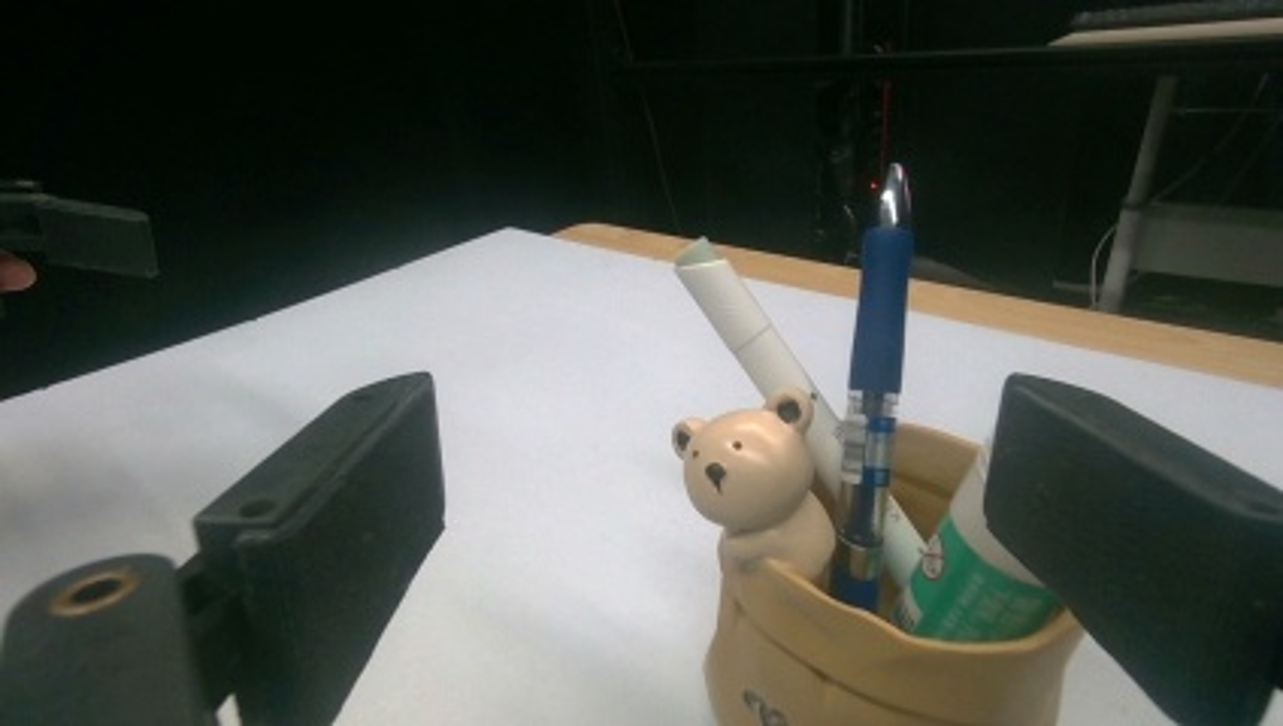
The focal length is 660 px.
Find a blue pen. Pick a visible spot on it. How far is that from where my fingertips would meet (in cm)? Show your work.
Where the fingertips would meet: at (694, 401), depth ≈ 11.2 cm
Blue pen: at (888, 240), depth ≈ 15.3 cm
Ahead = object depth − fingertip depth = 15.3 − 11.2 = 4.1 cm
Right of the fingertips ≈ 4.8 cm
Down from the fingertips ≈ -3.5 cm
Distance = √(ahead² + right² + down²) = √(4.1² + 4.8² + (-3.5)²) = 7.2 cm
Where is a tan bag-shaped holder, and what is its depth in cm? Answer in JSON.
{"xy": [812, 663], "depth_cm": 13.3}
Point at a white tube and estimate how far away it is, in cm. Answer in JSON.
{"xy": [706, 273], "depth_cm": 16.1}
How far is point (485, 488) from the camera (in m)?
0.294
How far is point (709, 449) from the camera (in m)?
0.136
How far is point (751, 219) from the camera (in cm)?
157.6
